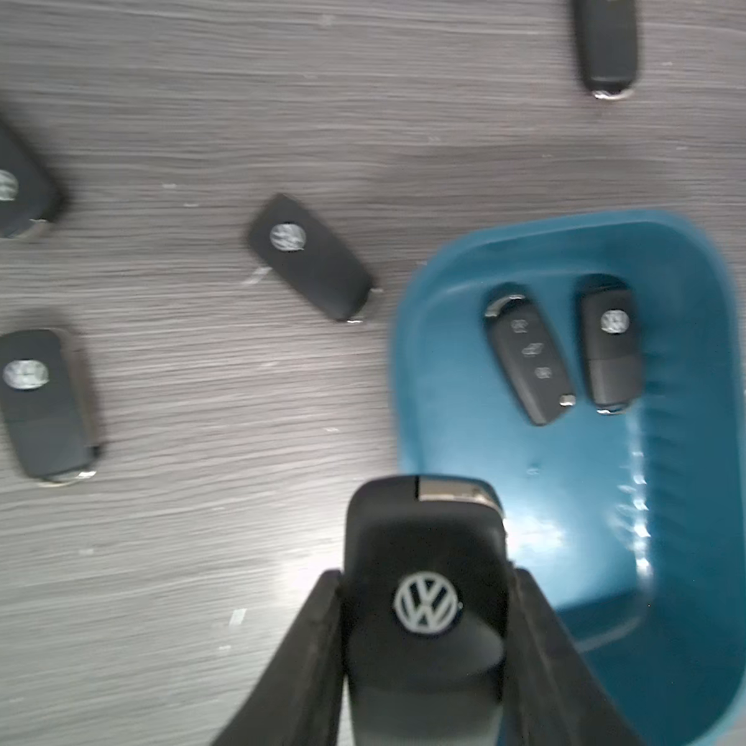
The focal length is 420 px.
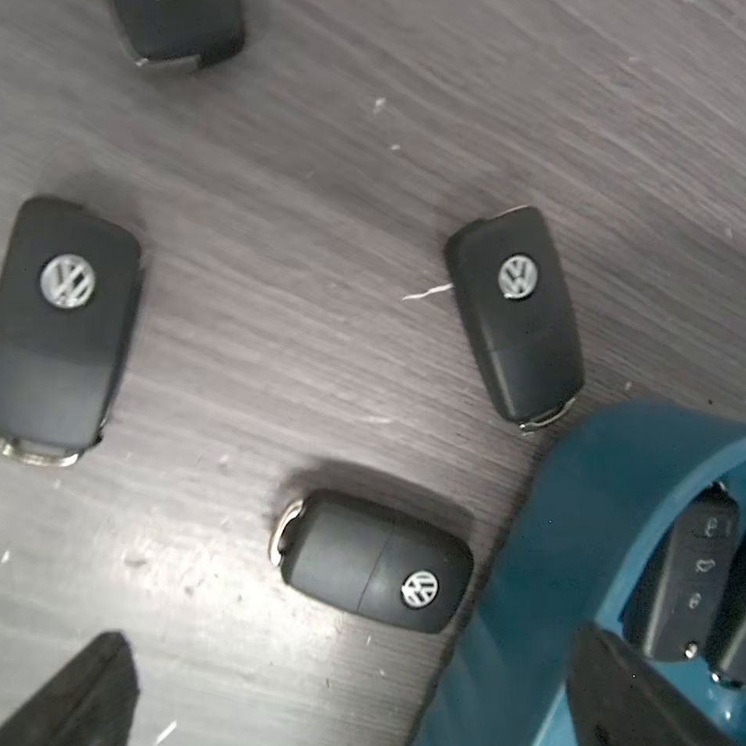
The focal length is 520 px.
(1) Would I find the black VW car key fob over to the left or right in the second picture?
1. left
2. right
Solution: 2. right
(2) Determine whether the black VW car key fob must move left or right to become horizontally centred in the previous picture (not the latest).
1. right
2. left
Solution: 1. right
